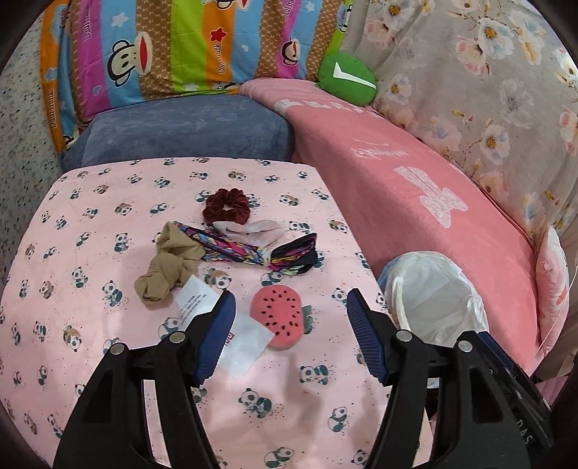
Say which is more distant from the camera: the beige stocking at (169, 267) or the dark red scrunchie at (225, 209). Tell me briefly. The more distant is the dark red scrunchie.
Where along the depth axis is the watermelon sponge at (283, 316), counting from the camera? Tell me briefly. Estimated at 223 millimeters.
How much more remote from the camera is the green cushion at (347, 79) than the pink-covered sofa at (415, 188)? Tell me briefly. About 483 millimeters further away.
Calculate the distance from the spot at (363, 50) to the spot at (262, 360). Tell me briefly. About 1465 millimeters apart.
